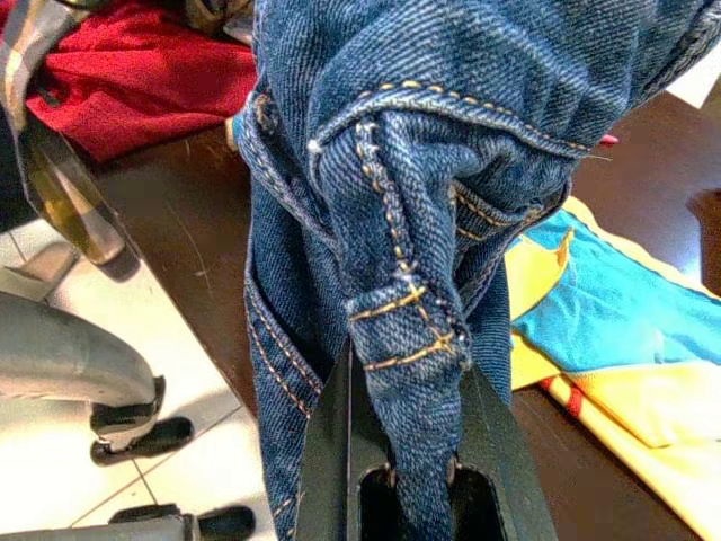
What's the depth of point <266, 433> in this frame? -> Depth: 0.119 m.
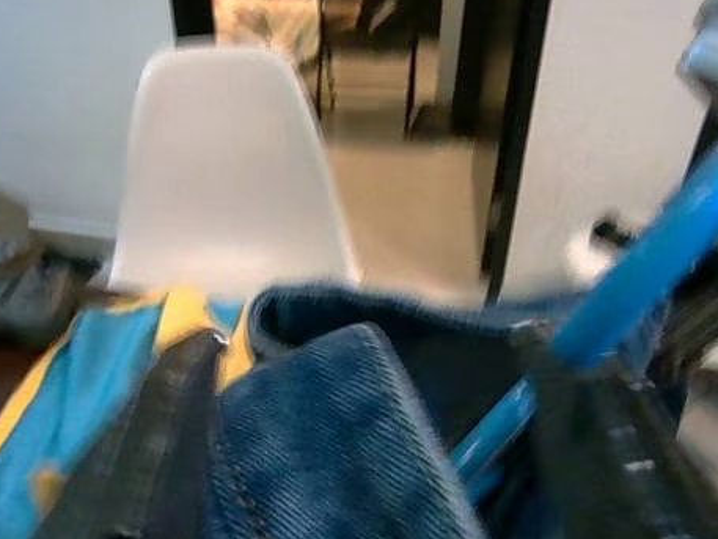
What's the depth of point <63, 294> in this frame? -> Depth: 0.525 m.
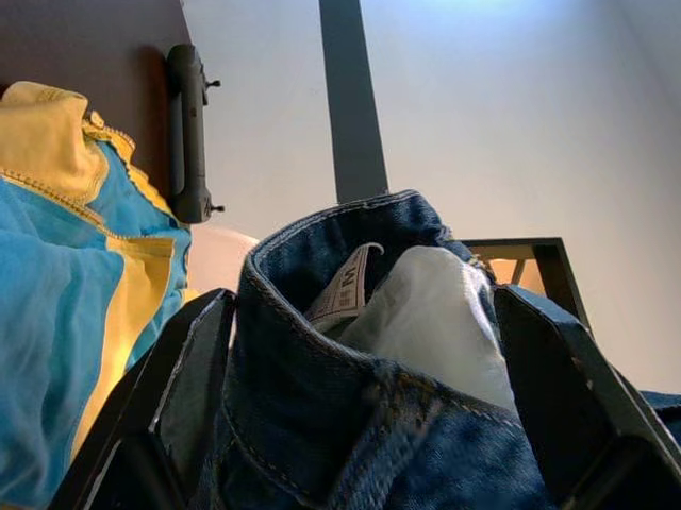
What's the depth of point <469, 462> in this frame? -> Depth: 0.099 m.
